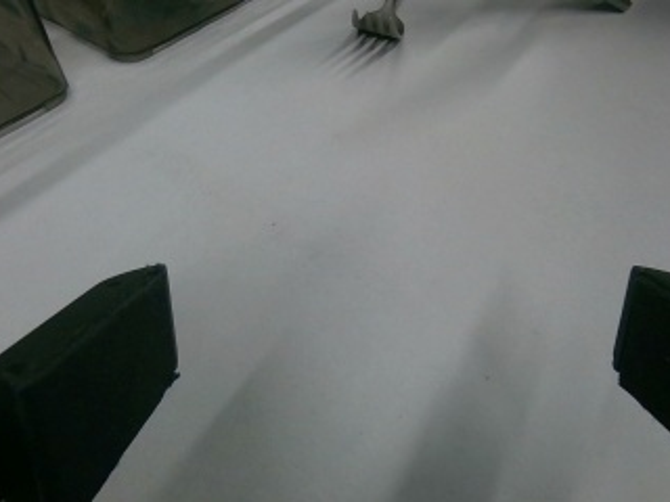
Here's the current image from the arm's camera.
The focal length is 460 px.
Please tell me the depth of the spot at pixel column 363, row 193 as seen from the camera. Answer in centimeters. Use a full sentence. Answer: Seen from the camera, the spot at pixel column 363, row 193 lies at a depth of 16 centimeters.
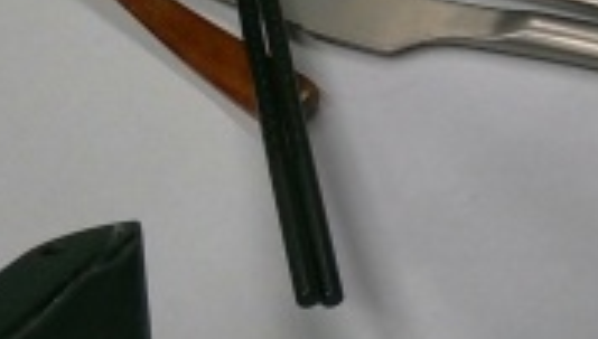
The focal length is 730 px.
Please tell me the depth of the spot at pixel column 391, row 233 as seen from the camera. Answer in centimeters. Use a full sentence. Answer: Seen from the camera, the spot at pixel column 391, row 233 lies at a depth of 15 centimeters.
